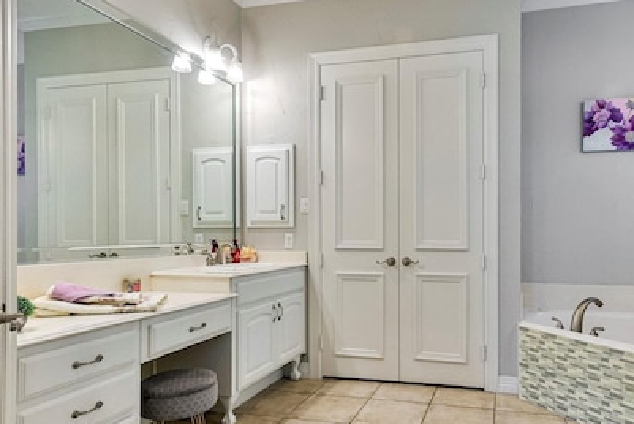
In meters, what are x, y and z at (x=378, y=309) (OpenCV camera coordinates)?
(0.46, 0.71, 3.32)

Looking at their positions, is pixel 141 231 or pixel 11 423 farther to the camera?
pixel 141 231

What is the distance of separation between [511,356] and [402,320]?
0.78 m

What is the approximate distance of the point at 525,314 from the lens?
3387 mm

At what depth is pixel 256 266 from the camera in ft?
10.5

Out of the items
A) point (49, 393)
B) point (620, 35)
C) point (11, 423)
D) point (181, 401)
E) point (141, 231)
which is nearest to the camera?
point (11, 423)

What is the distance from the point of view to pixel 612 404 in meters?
2.25

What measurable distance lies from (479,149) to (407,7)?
3.81ft

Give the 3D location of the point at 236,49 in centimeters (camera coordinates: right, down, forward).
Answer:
(-58, -122, 378)

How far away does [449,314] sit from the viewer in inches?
123

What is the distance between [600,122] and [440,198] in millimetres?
1408

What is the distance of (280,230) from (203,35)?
1.44m

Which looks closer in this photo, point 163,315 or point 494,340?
point 163,315

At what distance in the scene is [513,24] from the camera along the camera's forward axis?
3.07 metres

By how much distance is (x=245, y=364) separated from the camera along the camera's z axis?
2.79 m

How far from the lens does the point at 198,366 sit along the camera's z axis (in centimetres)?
278

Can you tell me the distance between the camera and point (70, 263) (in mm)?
2338

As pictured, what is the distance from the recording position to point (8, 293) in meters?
1.29

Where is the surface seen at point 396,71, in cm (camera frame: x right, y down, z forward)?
(58, -99, 335)

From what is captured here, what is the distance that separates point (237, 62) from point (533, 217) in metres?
2.55

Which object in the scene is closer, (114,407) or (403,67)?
(114,407)

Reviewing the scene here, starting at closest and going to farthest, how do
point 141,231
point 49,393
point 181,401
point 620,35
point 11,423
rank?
point 11,423 → point 49,393 → point 181,401 → point 141,231 → point 620,35

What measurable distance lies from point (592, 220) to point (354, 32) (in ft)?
7.50
